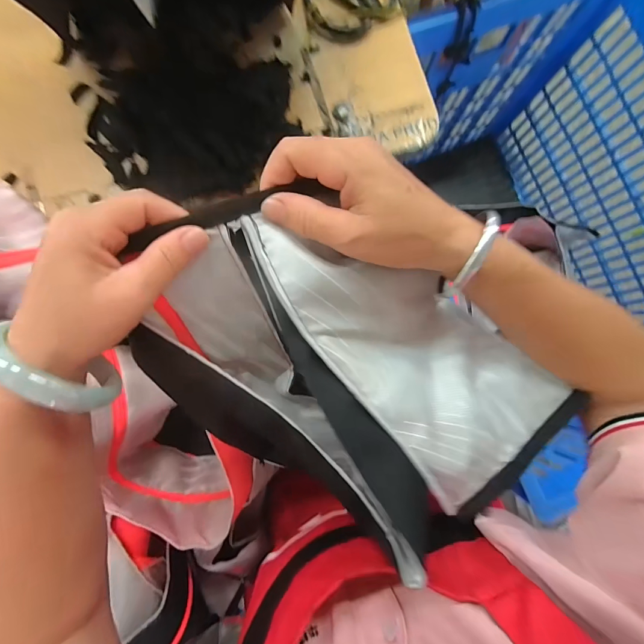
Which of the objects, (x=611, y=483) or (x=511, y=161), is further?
(x=511, y=161)

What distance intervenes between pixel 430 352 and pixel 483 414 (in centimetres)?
6.1

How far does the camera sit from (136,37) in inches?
14.05

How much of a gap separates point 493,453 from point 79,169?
17.90 inches

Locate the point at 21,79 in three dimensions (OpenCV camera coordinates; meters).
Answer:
(-0.309, -0.250, 0.347)

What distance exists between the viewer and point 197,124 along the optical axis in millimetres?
338

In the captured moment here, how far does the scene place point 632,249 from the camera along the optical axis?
2.629 feet

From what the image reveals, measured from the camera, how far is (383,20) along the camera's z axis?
372 mm

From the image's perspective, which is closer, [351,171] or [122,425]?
[351,171]

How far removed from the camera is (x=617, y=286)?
2.837 feet

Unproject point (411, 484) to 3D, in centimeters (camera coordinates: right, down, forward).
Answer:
(5.8, 10.6, 22.1)

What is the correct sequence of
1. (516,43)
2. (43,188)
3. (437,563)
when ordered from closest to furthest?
(437,563), (43,188), (516,43)

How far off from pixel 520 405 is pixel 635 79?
0.83 meters

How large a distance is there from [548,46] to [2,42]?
38.27 inches

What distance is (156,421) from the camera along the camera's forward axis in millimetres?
400

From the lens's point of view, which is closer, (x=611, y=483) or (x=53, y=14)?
(x=611, y=483)

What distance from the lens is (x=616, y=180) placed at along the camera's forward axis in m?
0.77

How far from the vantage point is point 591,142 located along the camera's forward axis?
79.0cm

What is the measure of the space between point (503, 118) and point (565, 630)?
3.703 feet

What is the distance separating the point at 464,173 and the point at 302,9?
0.90m

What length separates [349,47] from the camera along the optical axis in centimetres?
37.2

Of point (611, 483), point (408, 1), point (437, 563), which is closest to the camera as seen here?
point (611, 483)

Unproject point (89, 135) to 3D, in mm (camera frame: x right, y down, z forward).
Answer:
(-236, -189, 343)
